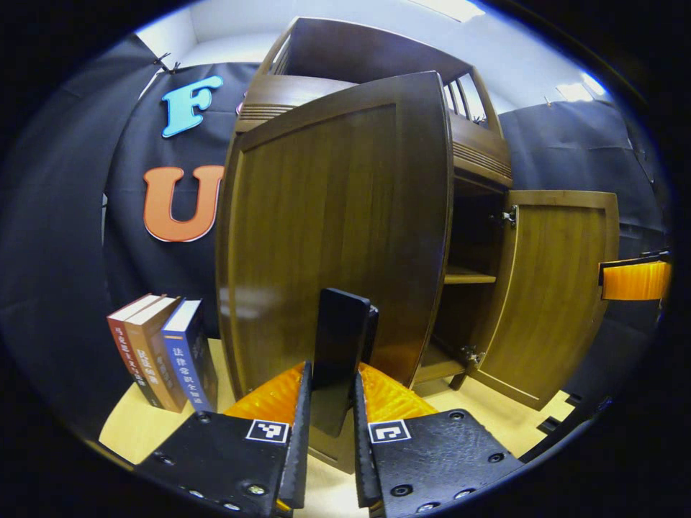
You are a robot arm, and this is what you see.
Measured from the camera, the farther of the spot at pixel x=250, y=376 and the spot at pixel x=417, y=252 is the spot at pixel x=250, y=376.
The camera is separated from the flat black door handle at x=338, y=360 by eleven centimetres.
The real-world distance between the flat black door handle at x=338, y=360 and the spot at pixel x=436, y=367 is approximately forty-eight centimetres.
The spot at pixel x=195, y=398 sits twenty-nine centimetres from the camera.
